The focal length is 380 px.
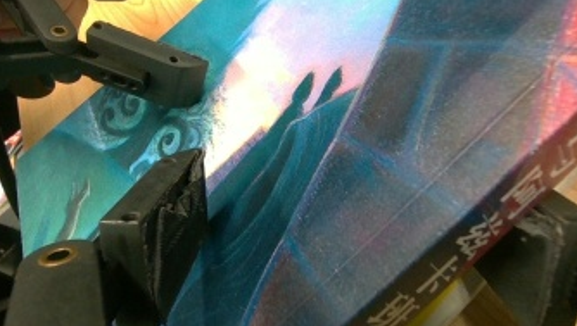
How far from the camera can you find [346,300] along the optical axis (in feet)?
0.224

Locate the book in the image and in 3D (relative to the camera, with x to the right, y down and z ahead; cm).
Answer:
[322,114], at (0.9, -1.2, 9.4)

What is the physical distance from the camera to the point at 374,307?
0.066m

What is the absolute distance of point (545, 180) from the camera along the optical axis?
2.59 inches

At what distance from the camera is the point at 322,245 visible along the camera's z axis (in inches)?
3.06

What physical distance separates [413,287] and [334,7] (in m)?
0.084

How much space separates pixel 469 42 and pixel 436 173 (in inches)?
1.27

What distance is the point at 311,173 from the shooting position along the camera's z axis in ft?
0.289

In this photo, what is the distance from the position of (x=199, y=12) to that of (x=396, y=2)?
0.344 ft

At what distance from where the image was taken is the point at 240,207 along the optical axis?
0.093 meters

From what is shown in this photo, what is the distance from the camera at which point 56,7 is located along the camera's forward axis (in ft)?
0.423

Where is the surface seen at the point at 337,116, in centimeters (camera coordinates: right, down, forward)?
(1.2, -1.1, 9.2)

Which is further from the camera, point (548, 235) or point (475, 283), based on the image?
point (475, 283)

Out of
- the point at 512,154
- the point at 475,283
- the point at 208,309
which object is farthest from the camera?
the point at 475,283

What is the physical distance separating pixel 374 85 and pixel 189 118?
3.02 inches

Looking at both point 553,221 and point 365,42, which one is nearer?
point 553,221

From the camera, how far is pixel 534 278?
68 millimetres

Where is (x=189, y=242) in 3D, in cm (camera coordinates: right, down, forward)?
(-2.2, 1.8, 8.4)
